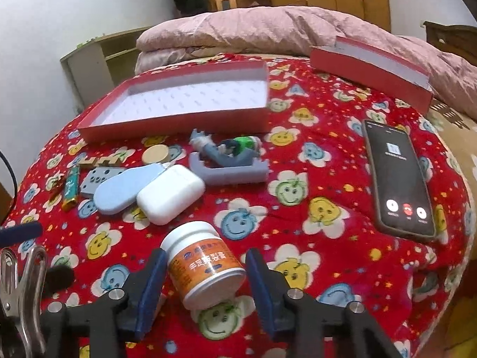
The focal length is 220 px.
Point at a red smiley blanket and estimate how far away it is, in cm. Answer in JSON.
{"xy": [312, 243], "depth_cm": 13.6}
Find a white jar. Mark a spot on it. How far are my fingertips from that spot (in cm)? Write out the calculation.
Where the fingertips would meet: at (209, 257), depth ~ 12.9 cm
White jar: at (206, 266), depth ~ 10.7 cm
Forward = object depth - fingertip depth = 10.7 - 12.9 = -2.2 cm
Right of the fingertips ~ -0.2 cm
Down from the fingertips ~ -0.1 cm
Straight-line distance = sqrt(forward**2 + right**2 + down**2) = sqrt((-2.2)**2 + (-0.2)**2 + (-0.1)**2) = 2.2 cm
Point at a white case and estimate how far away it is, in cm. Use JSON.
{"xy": [171, 193], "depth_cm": 17.2}
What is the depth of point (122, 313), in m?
0.069
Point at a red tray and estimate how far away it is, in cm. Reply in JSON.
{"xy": [172, 124], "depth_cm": 23.9}
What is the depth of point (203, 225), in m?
0.131
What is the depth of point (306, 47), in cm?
56.1
